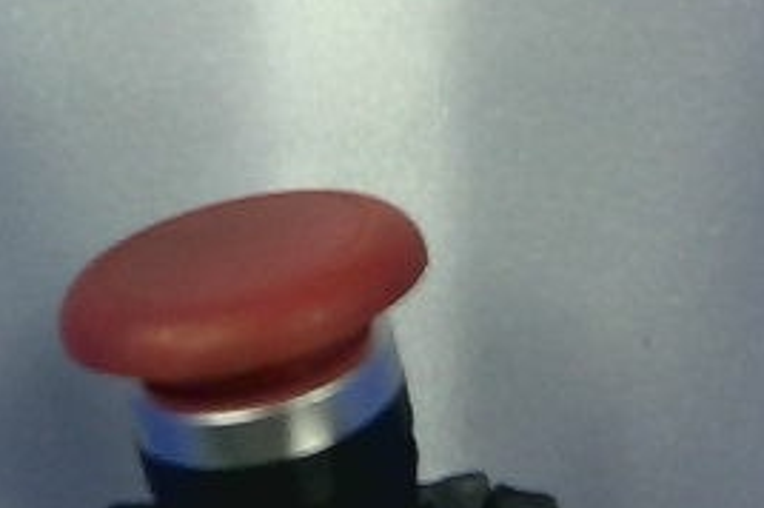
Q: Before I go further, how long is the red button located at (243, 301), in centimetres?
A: The overall length of the red button located at (243, 301) works out to 4.0cm.
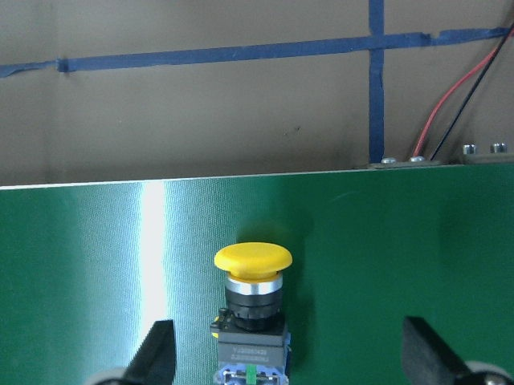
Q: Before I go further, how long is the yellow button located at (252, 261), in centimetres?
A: The overall length of the yellow button located at (252, 261) works out to 4.0cm.
